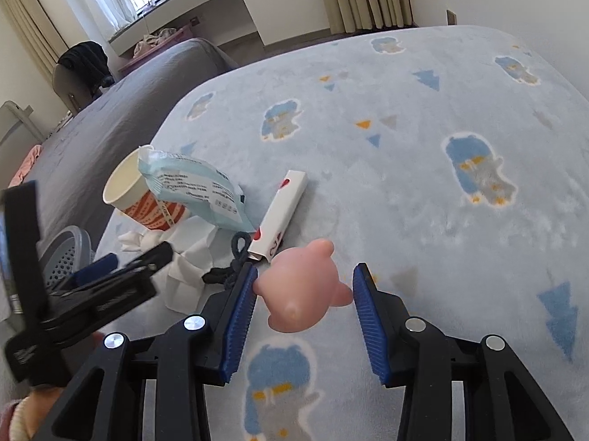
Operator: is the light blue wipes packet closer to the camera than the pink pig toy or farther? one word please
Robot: farther
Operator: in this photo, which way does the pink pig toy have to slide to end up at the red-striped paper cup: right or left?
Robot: left
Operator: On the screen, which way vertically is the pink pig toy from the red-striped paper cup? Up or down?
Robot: down
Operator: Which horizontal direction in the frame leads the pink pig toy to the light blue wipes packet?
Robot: left
